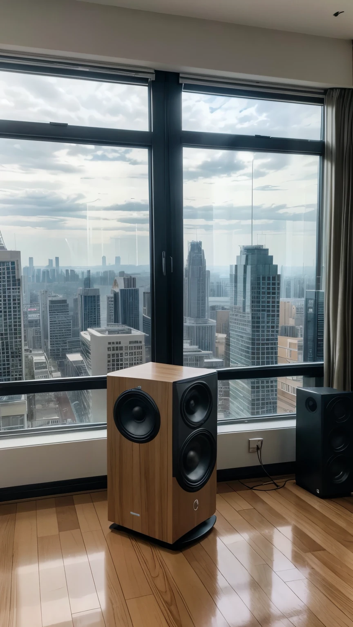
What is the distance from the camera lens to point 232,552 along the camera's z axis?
2.12m

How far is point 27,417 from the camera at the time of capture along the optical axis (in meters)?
2.75

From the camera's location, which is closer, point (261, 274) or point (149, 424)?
point (149, 424)

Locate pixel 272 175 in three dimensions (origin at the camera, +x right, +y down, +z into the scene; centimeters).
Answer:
(66, -94, 310)

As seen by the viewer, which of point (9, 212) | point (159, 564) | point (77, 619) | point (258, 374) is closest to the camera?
point (77, 619)

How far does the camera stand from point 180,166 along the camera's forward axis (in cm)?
286

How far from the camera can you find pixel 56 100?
8.69ft

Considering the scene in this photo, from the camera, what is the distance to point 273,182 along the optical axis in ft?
10.2

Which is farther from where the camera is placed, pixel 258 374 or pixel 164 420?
pixel 258 374

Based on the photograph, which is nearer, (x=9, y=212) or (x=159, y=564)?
(x=159, y=564)

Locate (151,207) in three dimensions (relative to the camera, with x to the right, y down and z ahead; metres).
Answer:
(-0.16, -0.67, 2.88)

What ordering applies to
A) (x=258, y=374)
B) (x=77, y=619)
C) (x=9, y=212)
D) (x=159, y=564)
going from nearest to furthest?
(x=77, y=619), (x=159, y=564), (x=9, y=212), (x=258, y=374)

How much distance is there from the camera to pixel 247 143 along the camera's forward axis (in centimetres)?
299

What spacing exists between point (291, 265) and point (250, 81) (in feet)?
4.01

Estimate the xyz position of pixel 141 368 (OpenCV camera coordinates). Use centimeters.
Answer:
(-19, 29, 240)

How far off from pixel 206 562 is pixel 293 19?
3.01 metres

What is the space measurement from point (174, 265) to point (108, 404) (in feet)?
3.41

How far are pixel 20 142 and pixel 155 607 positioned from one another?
2.43 m

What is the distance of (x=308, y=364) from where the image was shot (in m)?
3.24

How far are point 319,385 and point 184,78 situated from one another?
224 cm

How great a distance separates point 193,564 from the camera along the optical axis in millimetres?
2014

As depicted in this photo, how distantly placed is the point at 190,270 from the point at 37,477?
61.3 inches

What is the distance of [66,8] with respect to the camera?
98.2 inches
